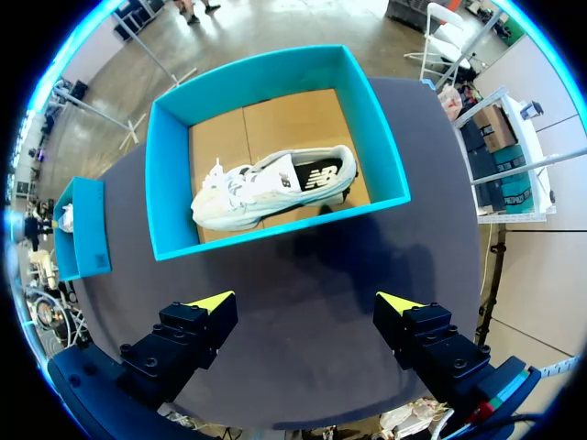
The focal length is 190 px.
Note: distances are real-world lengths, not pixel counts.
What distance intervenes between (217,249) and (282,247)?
0.134 metres

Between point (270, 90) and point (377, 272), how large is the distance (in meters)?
0.438

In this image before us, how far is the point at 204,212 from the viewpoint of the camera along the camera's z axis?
0.293m

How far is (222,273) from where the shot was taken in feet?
1.186

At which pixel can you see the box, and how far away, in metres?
(266, 72), 0.271 metres

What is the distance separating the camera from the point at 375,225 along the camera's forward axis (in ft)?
1.189

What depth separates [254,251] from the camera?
0.362 meters

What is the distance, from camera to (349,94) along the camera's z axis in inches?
11.52

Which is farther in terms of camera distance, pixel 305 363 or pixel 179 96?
pixel 305 363

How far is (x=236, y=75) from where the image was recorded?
10.02 inches

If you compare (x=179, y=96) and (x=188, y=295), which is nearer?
(x=179, y=96)

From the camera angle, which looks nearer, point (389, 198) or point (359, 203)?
point (389, 198)

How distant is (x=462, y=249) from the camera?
1.192 feet

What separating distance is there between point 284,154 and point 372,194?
0.175 meters

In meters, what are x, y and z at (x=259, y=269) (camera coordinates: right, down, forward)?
(-0.092, 0.085, 0.362)

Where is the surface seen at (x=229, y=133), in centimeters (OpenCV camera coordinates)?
(-16.4, -19.8, 35.7)

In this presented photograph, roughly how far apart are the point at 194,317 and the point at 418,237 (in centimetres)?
41.3

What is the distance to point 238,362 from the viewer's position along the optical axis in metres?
0.361
